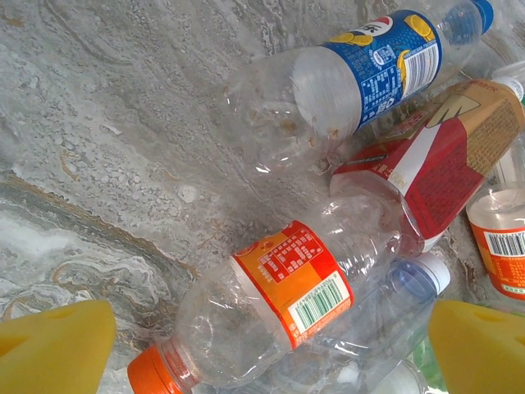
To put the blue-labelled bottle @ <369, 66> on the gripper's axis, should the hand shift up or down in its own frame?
up

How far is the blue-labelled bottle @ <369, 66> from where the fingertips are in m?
0.143 m

